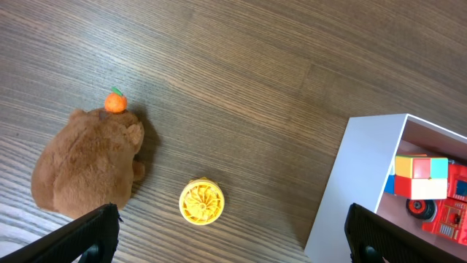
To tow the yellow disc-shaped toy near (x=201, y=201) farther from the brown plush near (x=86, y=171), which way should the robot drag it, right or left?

right

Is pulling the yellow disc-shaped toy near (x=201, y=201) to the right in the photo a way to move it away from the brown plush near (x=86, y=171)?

yes

